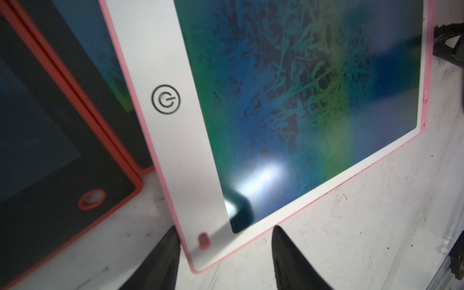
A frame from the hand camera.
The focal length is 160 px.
How far is the pink-framed tablet beyond where the jaws currently end, along the gripper axis? Give it in metres. 0.039 m
Work out how much the end effector should move sideways and vertically to point at the pink-framed tablet. Give it in metres. right by 0.030 m; up by 0.068 m
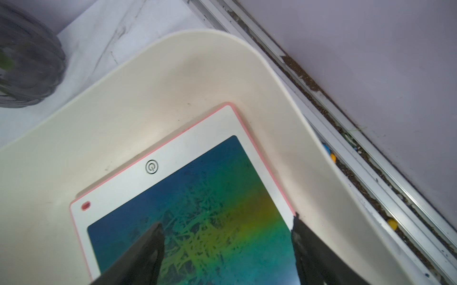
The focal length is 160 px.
How far is the tablet beyond where the jaws currently end, along the gripper axis? Give it in metres. 0.054 m
